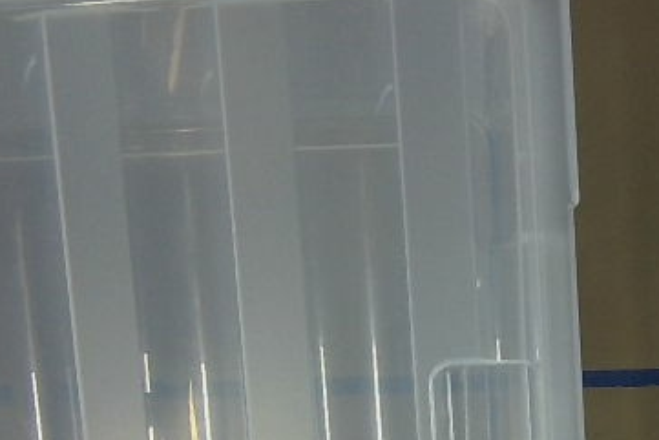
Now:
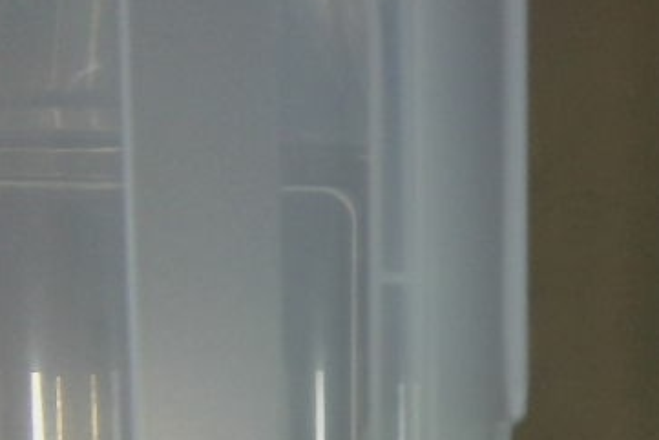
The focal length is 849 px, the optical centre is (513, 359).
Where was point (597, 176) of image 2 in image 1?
[614, 126]
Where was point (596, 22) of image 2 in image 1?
[608, 26]
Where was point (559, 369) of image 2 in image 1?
[595, 256]
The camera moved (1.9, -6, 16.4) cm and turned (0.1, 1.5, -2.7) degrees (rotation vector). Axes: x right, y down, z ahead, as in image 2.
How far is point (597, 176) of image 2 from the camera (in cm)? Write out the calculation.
Same point in image 1: (614, 126)
Lens distortion: small
With the camera's turn undone = (614, 126) rotated by (-0.1, -1.5, 2.7) degrees = (602, 133)
Parallax in y = 133 − 176 = -43 px
Pixels from centre = 133 − 359 = -226 px
Depth = (focal length × move down − pixels from centre × move ahead) ÷ parallax = (849 × (-6) − (-226) × 16.4) ÷ (-43) = (-5094 − (-3706.4)) ÷ (-43) = -1387.6 ÷ (-43) = 32.3 cm
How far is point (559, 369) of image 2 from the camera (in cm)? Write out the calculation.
Same point in image 1: (595, 256)
Lens distortion: small
With the camera's turn undone = (595, 256) rotated by (-0.1, -1.5, 2.7) degrees = (577, 261)
Parallax in y = 261 − 369 = -108 px
Pixels from centre = 261 − 359 = -98 px
Depth = (focal length × move down − pixels from centre × move ahead) ÷ parallax = (849 × (-6) − (-98) × 16.4) ÷ (-108) = (-5094 − (-1607.2)) ÷ (-108) = -3486.8 ÷ (-108) = 32.3 cm
